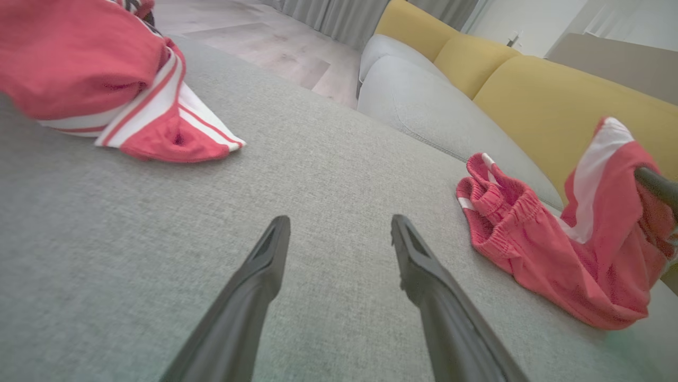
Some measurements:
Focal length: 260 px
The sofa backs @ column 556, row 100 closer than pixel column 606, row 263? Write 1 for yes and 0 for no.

0

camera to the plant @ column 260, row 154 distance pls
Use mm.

Not in view.

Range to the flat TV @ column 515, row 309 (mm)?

Can't see any flat TV.

